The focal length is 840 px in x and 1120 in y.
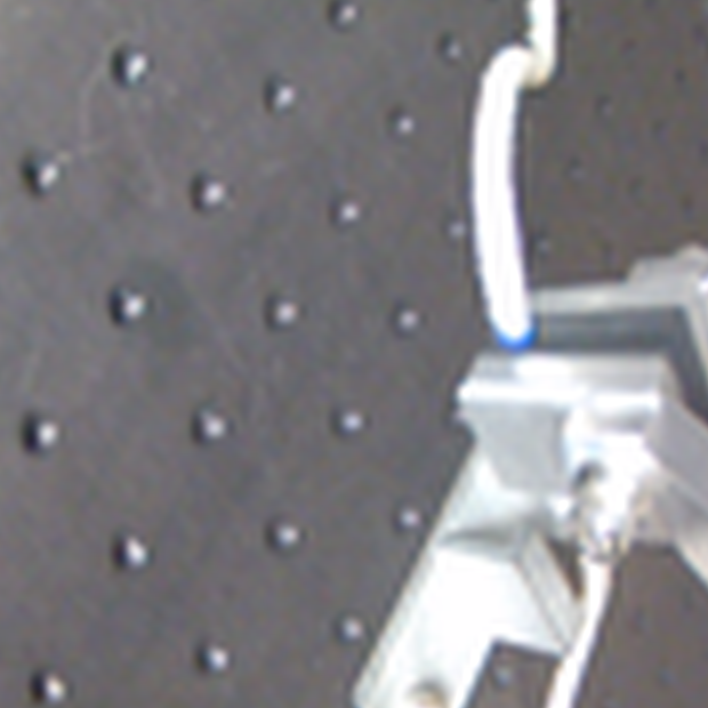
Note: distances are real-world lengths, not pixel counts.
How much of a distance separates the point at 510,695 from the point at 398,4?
0.461 feet

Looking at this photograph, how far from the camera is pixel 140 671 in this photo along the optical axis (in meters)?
0.154

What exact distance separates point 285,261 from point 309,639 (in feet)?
0.203

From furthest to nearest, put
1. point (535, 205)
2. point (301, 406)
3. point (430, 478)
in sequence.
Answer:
point (535, 205) → point (430, 478) → point (301, 406)

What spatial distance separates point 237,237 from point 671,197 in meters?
0.178

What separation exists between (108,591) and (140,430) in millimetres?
24

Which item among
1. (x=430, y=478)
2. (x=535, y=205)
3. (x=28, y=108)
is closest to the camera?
(x=28, y=108)

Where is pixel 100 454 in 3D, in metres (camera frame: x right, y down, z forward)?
(-0.047, 0.014, 0.151)

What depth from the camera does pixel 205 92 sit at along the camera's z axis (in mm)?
166

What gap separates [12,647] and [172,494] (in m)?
0.038

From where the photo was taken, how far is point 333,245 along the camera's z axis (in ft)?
0.613

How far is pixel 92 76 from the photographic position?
151 millimetres

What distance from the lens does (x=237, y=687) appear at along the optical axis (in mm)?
168

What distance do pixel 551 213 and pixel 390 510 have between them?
0.086 m

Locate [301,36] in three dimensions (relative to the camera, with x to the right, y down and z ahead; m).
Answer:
(-0.011, -0.053, 0.182)

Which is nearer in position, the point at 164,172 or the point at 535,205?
the point at 164,172

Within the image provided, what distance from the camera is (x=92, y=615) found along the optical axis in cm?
14.9

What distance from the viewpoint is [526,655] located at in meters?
0.227

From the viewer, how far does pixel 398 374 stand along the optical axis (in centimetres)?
19.9

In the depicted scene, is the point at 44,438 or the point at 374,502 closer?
the point at 44,438

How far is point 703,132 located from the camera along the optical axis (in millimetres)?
301

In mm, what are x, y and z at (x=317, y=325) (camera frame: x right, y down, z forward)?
(-8, -5, 184)

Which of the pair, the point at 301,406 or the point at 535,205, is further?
the point at 535,205
